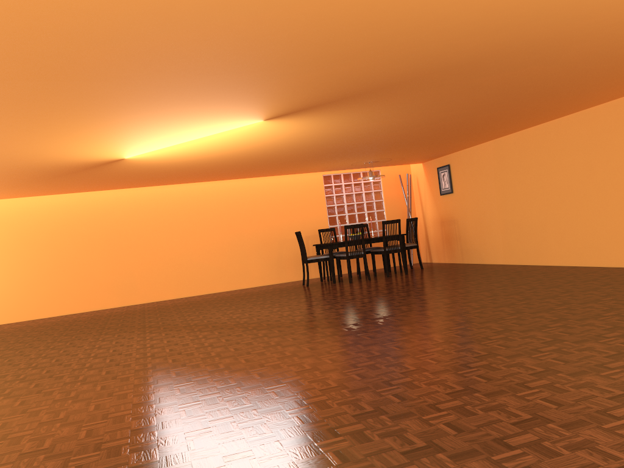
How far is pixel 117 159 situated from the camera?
545cm

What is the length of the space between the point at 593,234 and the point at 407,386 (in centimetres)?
445

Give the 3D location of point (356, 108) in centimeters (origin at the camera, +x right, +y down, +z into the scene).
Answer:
(36, -103, 443)

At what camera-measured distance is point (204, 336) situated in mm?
4459

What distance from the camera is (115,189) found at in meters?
8.15

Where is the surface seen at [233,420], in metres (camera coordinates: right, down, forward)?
(-0.33, 0.78, 2.25)

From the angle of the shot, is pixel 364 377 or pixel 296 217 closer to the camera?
pixel 364 377

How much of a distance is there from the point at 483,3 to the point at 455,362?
5.74 feet

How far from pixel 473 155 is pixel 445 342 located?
5.22 metres

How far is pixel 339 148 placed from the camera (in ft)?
21.4

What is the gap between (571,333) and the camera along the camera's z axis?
303cm

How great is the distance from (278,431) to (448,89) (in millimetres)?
3051

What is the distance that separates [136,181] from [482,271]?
184 inches

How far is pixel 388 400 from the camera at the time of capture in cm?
227

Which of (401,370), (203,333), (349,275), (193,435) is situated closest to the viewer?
(193,435)

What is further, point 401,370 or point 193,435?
point 401,370

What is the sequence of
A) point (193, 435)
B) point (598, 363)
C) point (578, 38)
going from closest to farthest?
point (193, 435) < point (598, 363) < point (578, 38)

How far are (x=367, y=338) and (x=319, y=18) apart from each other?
203cm

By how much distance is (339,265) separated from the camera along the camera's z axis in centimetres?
863

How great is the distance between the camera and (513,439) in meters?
1.73

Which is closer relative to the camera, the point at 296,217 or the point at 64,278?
the point at 64,278

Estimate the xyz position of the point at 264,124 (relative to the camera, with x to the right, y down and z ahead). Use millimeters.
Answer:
(-403, -938, 4607)

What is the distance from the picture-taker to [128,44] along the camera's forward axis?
8.28ft
